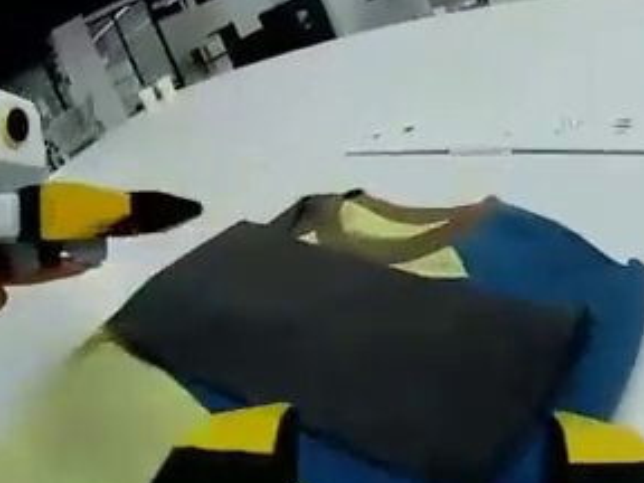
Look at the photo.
Give me the range from the camera to the spot at pixel <233, 202>. Use cm.
About 46.8 centimeters.
how far is it the folded garment at <412, 358> to the spot at pixel <130, 363>
Use cm.
That's roughly 20.5 centimeters.
Compute the depth of the folded garment at <412, 358> in camera coordinates. Use cm.
19.8 centimeters or so.
depth from camera for the spot at pixel <555, 182>
Use cm.
Roughly 26.6 centimeters.
